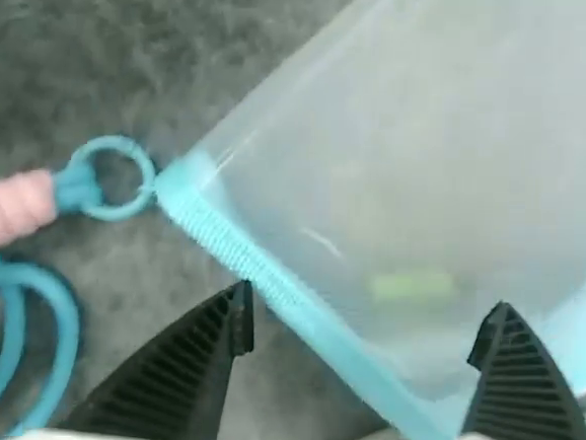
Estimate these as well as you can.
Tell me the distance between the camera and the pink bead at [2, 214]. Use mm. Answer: 113
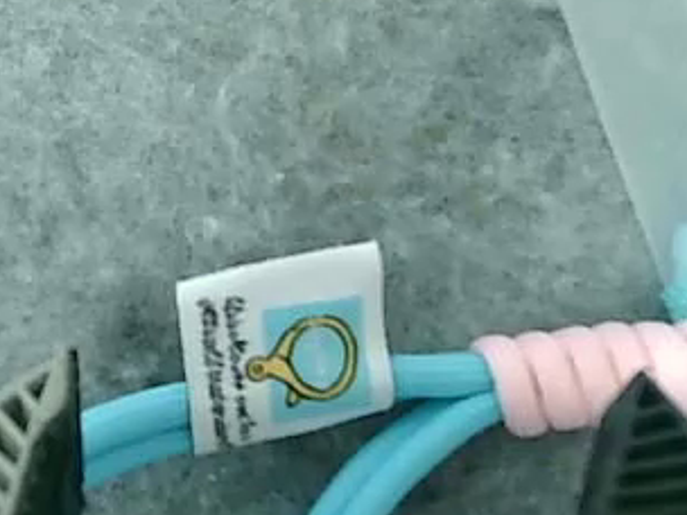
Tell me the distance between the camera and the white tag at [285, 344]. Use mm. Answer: 135
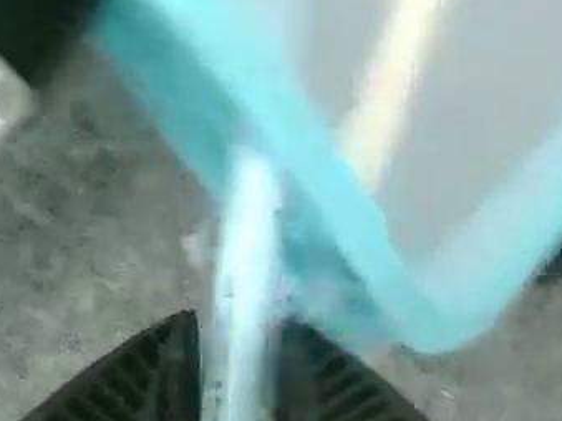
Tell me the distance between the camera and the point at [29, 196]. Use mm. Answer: 245
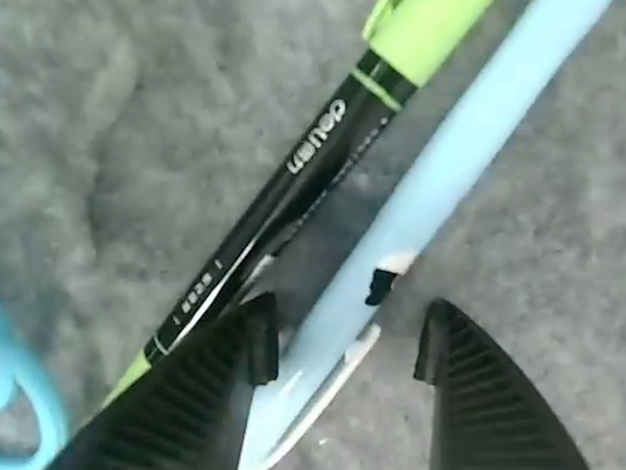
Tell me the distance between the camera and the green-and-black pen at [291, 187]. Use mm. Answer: 108
